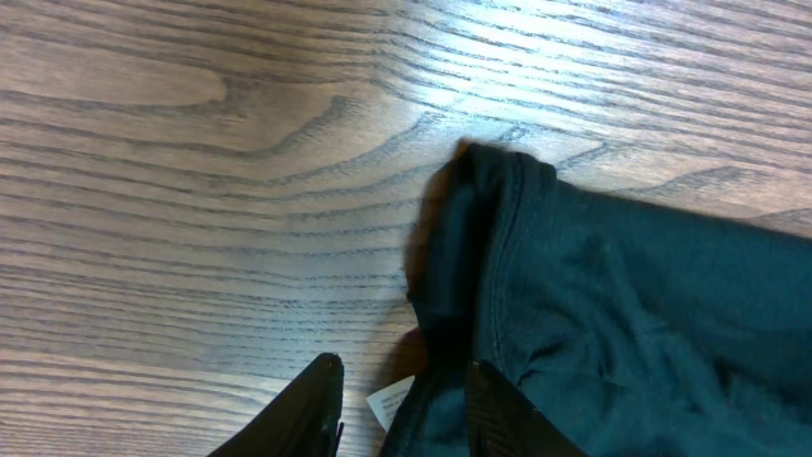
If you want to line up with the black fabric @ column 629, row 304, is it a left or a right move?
right
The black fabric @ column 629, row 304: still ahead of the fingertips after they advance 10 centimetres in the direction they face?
no
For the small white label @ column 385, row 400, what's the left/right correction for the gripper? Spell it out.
left: one centimetre
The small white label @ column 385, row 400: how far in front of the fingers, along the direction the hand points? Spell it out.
six centimetres
